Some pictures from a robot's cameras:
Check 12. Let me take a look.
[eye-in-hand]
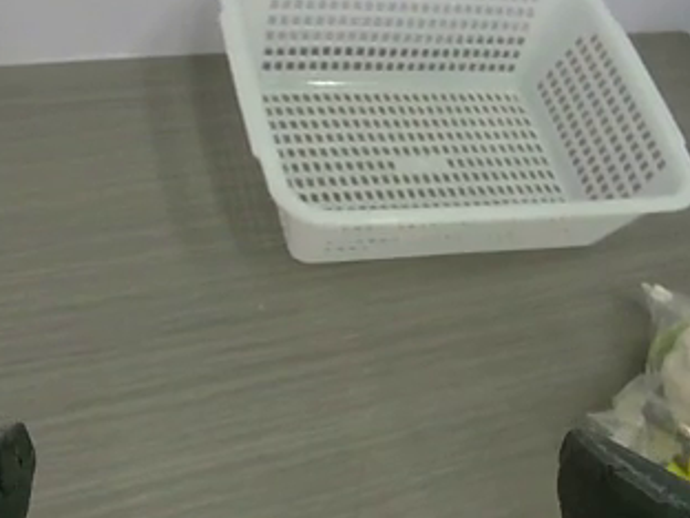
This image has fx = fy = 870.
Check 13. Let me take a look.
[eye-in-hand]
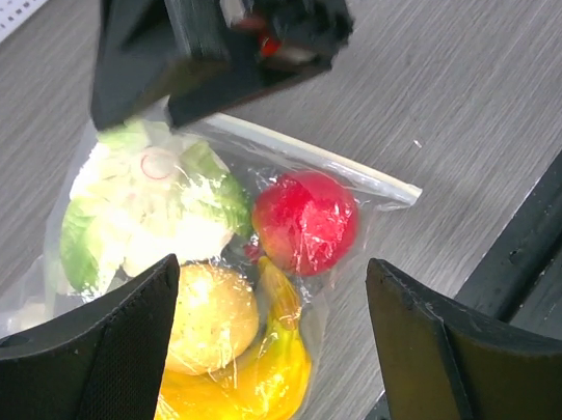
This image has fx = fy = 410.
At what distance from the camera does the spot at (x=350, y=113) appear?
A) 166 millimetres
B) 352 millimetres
B)
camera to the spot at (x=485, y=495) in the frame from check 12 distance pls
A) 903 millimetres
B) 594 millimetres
B)
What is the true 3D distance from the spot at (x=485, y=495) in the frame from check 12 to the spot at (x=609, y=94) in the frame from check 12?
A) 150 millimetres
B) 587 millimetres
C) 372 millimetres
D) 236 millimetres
C)
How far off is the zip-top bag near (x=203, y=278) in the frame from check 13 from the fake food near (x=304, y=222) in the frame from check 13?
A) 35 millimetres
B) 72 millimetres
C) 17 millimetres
B)
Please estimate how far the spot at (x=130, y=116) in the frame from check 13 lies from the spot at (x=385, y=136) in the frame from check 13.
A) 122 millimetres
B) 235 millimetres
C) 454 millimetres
B)
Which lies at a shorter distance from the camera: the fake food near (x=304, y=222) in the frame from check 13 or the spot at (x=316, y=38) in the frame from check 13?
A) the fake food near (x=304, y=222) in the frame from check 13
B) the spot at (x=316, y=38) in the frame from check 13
B)
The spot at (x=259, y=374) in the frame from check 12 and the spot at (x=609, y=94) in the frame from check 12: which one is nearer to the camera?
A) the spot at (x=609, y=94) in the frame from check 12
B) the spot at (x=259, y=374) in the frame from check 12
B)
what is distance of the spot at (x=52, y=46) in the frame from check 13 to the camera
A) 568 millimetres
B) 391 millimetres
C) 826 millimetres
B)
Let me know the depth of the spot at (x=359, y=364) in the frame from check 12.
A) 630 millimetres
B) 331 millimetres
A)
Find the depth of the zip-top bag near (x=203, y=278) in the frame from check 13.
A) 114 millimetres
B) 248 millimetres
B)
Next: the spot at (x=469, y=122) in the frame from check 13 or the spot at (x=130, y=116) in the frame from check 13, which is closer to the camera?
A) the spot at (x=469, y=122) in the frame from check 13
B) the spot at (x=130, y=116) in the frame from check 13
B)
